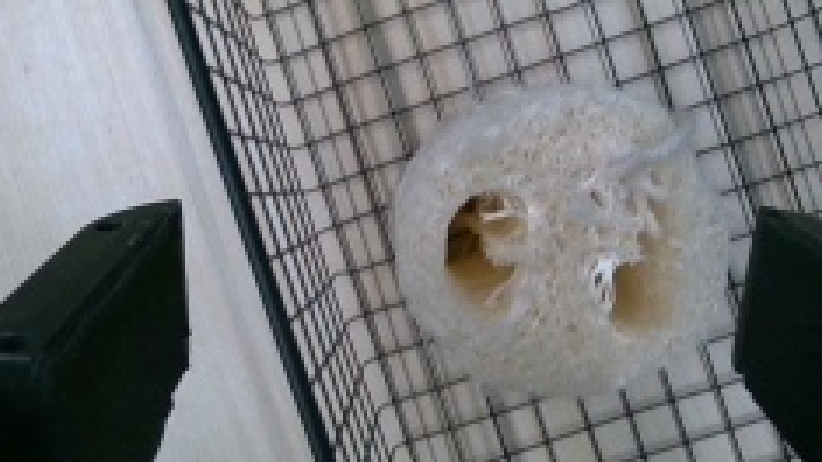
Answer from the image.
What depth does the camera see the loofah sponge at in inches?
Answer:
5.6
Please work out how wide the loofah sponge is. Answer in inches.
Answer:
2.4
